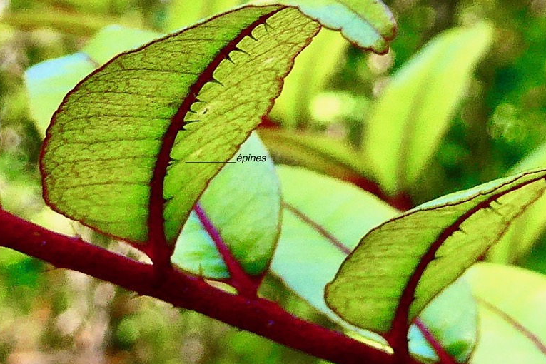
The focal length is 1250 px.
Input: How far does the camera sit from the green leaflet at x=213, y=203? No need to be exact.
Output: It's about 13 centimeters away.
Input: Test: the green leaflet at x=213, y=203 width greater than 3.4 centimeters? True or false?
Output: false
